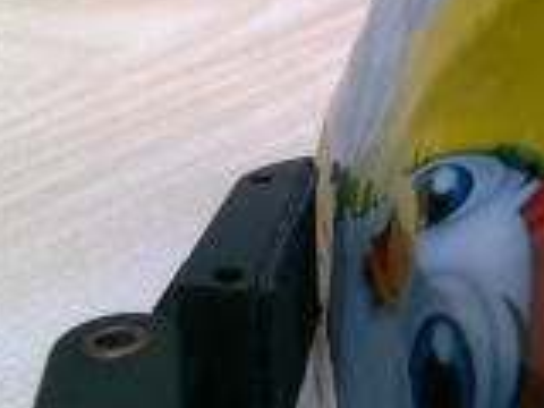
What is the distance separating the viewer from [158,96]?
188 mm

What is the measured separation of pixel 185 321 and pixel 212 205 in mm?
85

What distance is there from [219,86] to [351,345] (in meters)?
0.12

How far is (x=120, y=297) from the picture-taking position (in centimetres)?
15.0

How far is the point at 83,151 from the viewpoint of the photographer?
173 millimetres

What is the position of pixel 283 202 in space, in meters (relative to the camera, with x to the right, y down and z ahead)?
(0.002, 0.000, 0.101)

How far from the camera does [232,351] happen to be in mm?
84

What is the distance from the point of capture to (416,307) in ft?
0.23

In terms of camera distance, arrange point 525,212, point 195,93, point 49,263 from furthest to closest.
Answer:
point 195,93 → point 49,263 → point 525,212

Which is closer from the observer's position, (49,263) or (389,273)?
(389,273)

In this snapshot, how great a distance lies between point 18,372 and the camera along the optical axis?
13.8cm

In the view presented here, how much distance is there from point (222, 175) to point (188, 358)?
0.09 m

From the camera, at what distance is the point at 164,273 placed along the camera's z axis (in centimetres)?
15.5

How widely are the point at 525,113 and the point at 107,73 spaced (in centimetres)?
14.5

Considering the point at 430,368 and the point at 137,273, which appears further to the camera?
the point at 137,273

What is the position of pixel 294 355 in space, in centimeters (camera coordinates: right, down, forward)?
(0.3, 1.9, 9.2)

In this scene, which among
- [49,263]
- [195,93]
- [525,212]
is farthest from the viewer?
[195,93]

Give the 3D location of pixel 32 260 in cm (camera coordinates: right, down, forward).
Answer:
(-4.4, 1.1, 15.3)

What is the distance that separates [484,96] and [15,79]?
0.14 metres

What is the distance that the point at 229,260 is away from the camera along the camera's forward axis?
0.09 metres

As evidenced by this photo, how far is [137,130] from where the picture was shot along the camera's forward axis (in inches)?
7.07

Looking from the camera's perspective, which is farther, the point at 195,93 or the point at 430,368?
the point at 195,93
